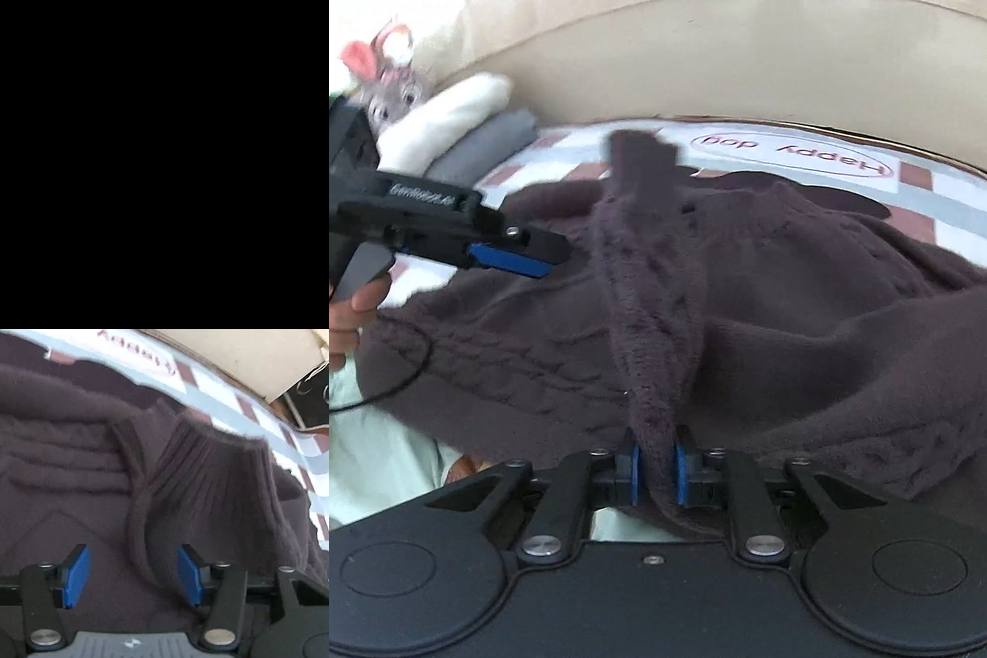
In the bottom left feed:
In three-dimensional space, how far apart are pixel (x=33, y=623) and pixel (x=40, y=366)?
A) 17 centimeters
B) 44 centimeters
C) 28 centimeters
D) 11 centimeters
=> C)
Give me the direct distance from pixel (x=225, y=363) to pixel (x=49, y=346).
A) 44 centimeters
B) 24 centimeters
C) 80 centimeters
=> A)
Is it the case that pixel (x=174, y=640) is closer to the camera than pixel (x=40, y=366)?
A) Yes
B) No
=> A)
